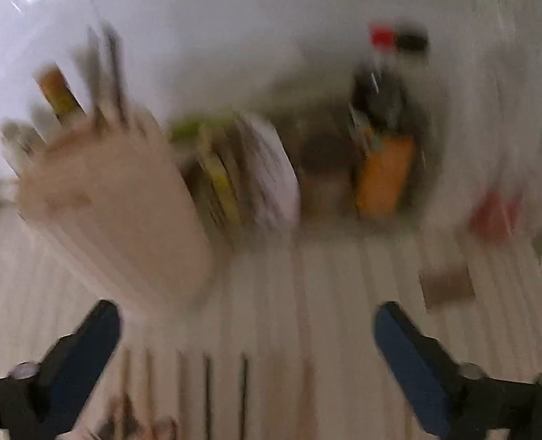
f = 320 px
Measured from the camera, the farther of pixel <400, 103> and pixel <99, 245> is pixel <400, 103>.
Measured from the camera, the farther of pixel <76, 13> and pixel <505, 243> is pixel <505, 243>.
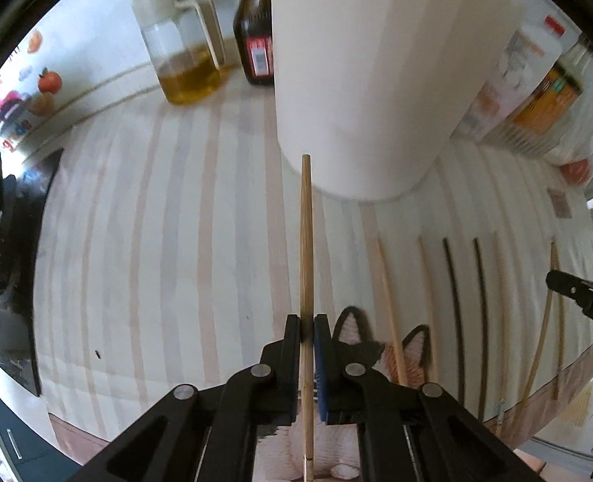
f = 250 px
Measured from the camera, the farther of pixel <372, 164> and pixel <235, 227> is pixel <235, 227>.
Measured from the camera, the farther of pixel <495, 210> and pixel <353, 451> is pixel <495, 210>.
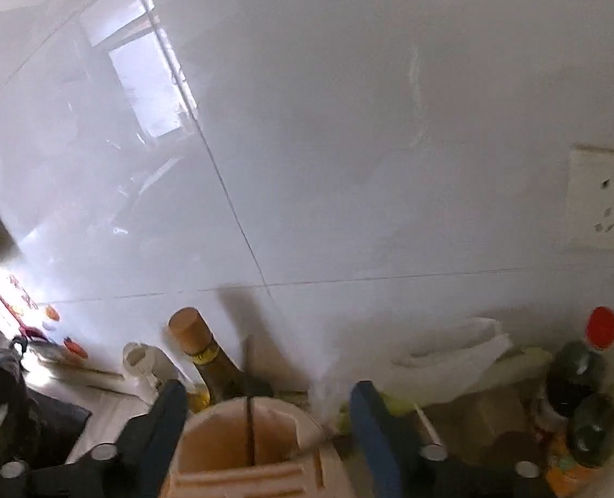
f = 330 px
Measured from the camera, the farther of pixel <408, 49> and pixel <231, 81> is pixel <231, 81>.
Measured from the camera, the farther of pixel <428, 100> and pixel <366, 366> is pixel <366, 366>.
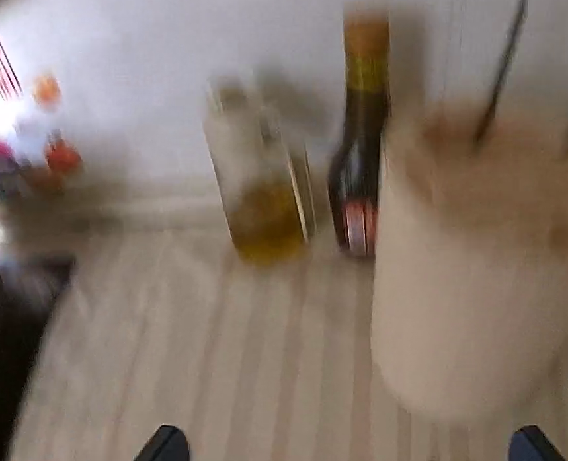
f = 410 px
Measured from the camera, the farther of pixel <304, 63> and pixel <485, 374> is pixel <304, 63>.
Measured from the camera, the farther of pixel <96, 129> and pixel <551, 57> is pixel <96, 129>.
